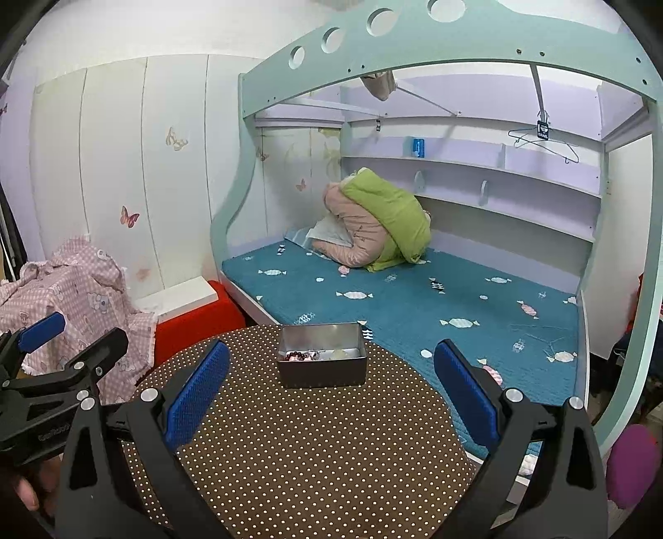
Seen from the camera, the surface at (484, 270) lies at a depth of 1381mm.
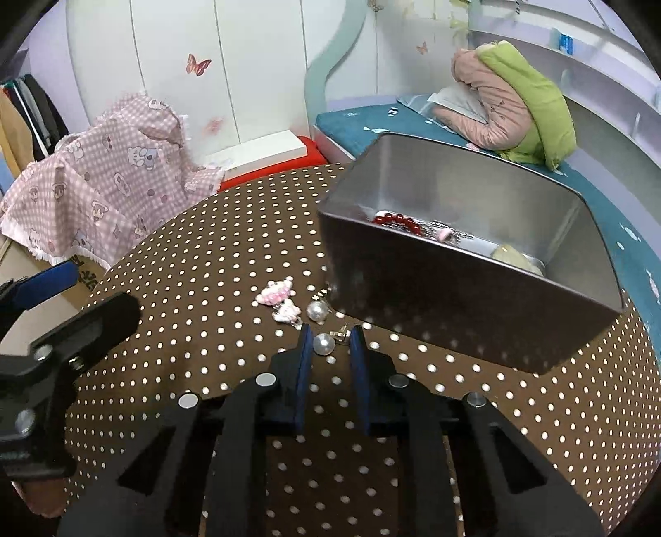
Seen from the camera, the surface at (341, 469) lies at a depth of 88mm.
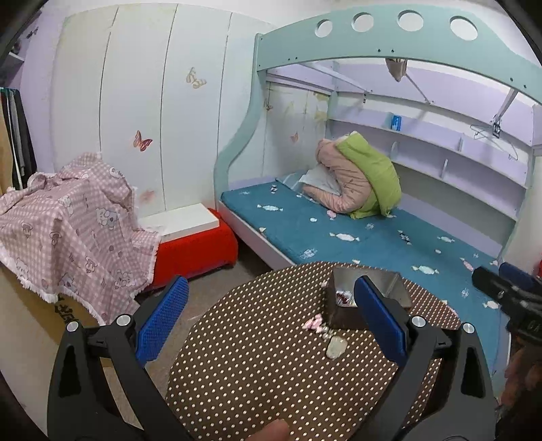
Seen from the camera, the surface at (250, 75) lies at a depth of 1225mm.
